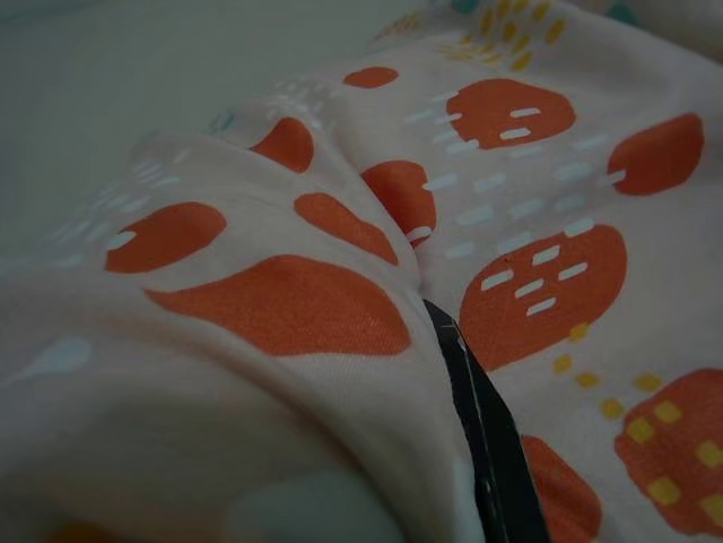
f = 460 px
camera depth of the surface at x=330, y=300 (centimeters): 6.4
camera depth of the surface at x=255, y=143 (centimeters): 11.7
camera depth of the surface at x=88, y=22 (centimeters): 88.7
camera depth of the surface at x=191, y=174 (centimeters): 9.5
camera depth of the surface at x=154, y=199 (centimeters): 8.7
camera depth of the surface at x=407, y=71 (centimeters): 13.1
